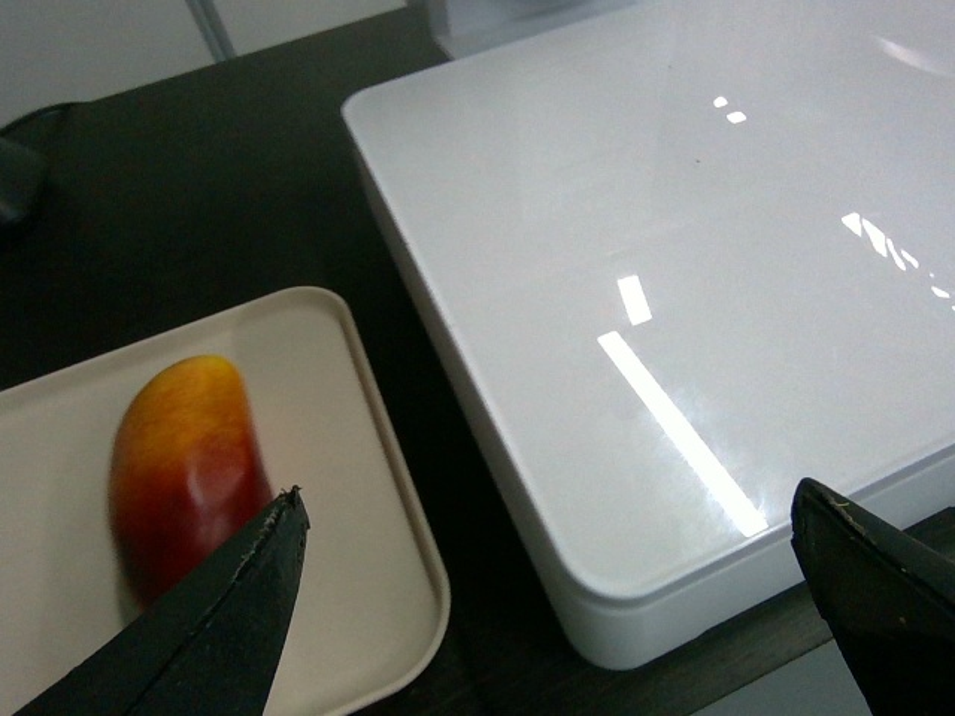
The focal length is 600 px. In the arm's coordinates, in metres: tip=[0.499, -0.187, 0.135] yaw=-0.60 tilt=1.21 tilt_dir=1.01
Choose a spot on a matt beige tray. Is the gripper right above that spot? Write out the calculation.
Matt beige tray: at (366, 492)
Spot straight below the gripper: (564, 691)
Offset right in the image ≈ -0.082 m
Offset up in the image ≈ 0.082 m
Image right, in the arm's axes = (cos(yaw), sin(yaw)) = (cos(-0.60), sin(-0.60)) = (0.825, -0.565)
Image up, in the arm's axes = (-sin(yaw), cos(yaw)) = (0.565, 0.825)
Move = offset right × image right + offset up × image up = -0.082 × (0.825, -0.565) + 0.082 × (0.565, 0.825) = (-0.021, 0.114) m
Goal = tip + move = (0.499, -0.187) + (-0.021, 0.114) = (0.478, -0.073) m
Length of the move = √((-0.021)² + 0.114²) = 0.116 m
Lined up (within 0.02 m)? 0.116 ≥ 0.02, so no
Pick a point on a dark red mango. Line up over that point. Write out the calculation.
Dark red mango: at (185, 472)
Spot straight below the gripper: (564, 691)
Offset right in the image ≈ -0.137 m
Offset up in the image ≈ 0.070 m
Image right, in the arm's axes = (cos(yaw), sin(yaw)) = (cos(-0.60), sin(-0.60)) = (0.825, -0.565)
Image up, in the arm's axes = (-sin(yaw), cos(yaw)) = (0.565, 0.825)
Move = offset right × image right + offset up × image up = -0.137 × (0.825, -0.565) + 0.070 × (0.565, 0.825) = (-0.073, 0.135) m
Goal = tip + move = (0.499, -0.187) + (-0.073, 0.135) = (0.426, -0.052) m
Length of the move = √((-0.073)² + 0.135²) = 0.153 m
Lined up already (within 0.02 m)? 0.153 ≥ 0.02, so no
